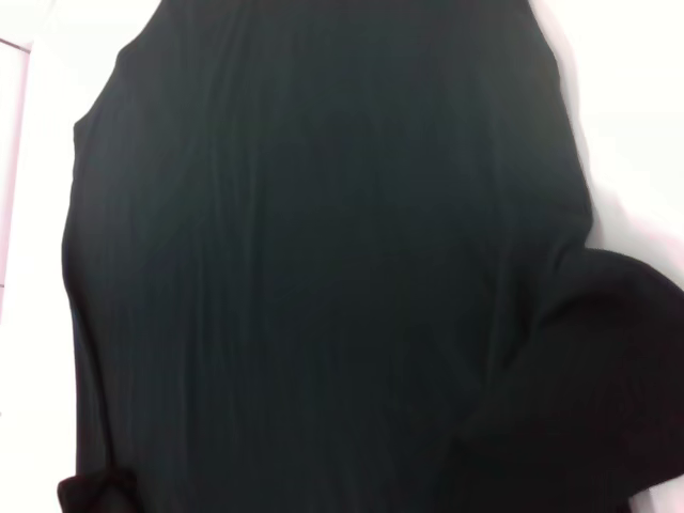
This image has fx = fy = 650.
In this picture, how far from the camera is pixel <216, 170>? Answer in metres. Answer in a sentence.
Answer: Pixel <216, 170> has a depth from the camera of 0.473 metres.
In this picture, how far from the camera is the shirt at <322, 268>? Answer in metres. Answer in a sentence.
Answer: The shirt at <322, 268> has a depth from the camera of 0.353 metres.
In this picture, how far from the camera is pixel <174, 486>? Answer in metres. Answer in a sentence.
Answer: Pixel <174, 486> has a depth from the camera of 0.414 metres.
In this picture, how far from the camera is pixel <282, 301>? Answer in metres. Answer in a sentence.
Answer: Pixel <282, 301> has a depth from the camera of 0.373 metres.
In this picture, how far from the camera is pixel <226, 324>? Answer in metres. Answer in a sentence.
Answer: Pixel <226, 324> has a depth from the camera of 0.414 metres.
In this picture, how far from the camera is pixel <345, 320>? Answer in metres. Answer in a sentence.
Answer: Pixel <345, 320> has a depth from the camera of 0.329 metres.
